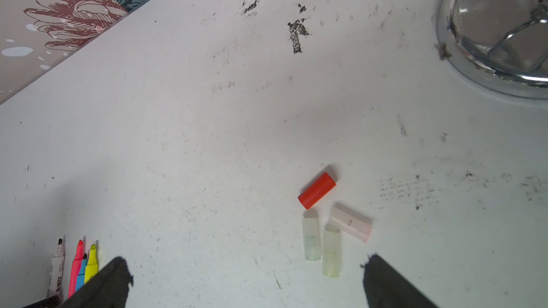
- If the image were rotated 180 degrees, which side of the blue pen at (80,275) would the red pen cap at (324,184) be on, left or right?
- Left.
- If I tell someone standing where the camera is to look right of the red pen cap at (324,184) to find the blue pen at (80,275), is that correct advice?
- No.
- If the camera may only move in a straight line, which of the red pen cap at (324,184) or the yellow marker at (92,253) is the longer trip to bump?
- The yellow marker.
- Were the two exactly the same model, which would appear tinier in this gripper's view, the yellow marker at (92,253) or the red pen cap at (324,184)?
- The yellow marker.
